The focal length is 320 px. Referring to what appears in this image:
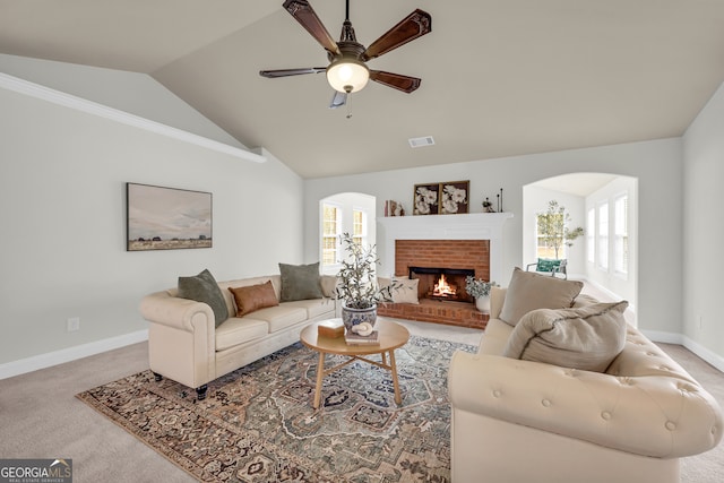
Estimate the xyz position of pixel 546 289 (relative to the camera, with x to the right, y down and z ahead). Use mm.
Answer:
(1458, 375, 2521)

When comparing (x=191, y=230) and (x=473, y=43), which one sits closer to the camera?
(x=473, y=43)

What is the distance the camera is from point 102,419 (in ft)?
7.04

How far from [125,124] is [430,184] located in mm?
4060

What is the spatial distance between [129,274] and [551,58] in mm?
4911

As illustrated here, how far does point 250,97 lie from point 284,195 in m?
1.98

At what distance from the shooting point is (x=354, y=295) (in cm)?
271

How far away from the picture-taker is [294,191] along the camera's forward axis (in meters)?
6.04

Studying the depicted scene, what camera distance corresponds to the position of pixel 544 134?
3951mm

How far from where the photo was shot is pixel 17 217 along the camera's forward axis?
9.40ft

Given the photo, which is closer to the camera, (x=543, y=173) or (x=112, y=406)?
(x=112, y=406)

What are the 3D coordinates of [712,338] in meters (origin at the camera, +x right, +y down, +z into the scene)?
(3.33, 0.93, 3.04)

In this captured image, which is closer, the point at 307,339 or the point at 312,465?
the point at 312,465

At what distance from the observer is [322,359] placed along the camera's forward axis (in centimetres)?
237

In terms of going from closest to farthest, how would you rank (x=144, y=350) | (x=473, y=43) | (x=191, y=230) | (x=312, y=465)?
(x=312, y=465)
(x=473, y=43)
(x=144, y=350)
(x=191, y=230)

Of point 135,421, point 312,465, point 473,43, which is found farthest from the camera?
point 473,43

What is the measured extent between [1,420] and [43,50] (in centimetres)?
319

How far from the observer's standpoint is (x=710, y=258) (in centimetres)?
305

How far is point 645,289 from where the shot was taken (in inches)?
150

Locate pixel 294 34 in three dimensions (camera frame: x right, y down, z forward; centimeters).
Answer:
(-65, -201, 311)

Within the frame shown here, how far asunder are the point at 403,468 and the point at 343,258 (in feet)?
18.8

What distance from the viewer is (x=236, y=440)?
1920 millimetres

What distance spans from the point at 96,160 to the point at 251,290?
2.14 metres
